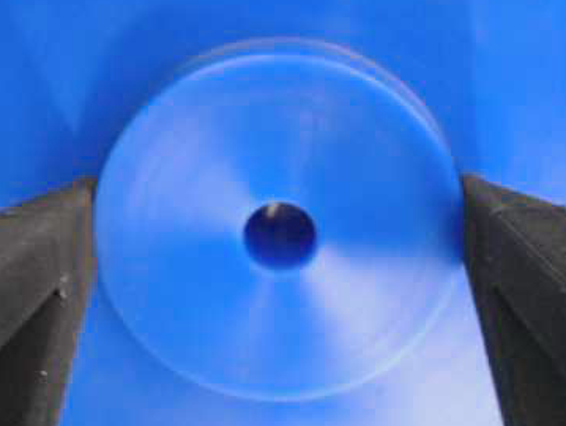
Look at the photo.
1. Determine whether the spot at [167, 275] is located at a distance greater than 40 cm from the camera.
No.
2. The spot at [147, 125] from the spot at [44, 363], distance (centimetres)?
4.0
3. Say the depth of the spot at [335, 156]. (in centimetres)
15.9
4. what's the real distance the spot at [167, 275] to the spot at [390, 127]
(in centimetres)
4.4
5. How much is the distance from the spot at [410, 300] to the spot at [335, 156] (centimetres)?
2.8
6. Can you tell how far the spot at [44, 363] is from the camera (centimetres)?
14.1
